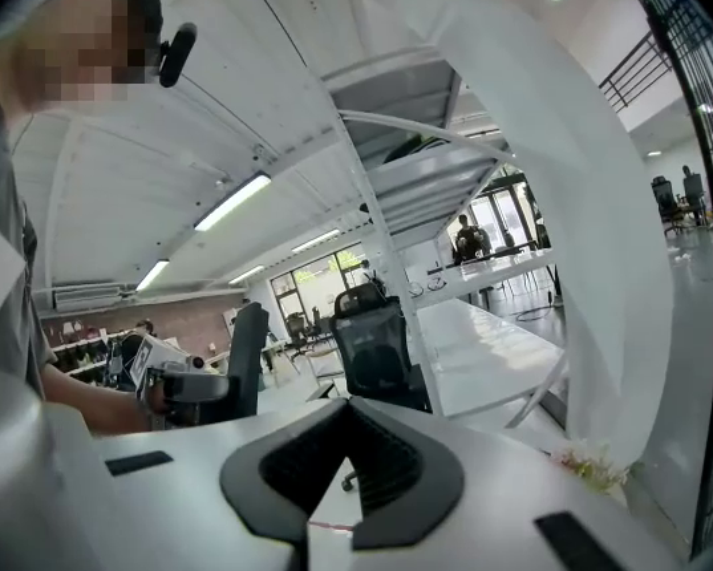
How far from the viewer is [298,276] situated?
4.31 m

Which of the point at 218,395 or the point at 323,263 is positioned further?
the point at 323,263

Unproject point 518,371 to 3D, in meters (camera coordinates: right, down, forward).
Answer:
(0.633, 0.321, 0.615)

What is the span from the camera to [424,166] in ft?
2.10

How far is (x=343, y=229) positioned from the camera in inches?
162.44

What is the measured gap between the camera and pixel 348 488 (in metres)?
0.82

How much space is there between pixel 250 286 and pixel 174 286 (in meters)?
1.90

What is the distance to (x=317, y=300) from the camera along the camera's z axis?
419.7 cm

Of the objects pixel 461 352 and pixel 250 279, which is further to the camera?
pixel 250 279

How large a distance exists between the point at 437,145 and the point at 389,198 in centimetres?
29.7

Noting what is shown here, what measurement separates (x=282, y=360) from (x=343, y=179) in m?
3.79

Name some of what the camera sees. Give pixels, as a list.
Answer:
- handset (250, 356)

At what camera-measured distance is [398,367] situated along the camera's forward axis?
1.12 metres

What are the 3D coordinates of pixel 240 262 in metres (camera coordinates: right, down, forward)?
(-2.529, -0.540, 4.052)

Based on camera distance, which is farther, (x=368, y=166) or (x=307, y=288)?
(x=307, y=288)

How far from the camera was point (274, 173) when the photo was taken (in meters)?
2.12

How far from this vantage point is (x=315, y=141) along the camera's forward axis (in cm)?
199.4

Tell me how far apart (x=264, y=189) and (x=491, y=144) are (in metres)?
2.81
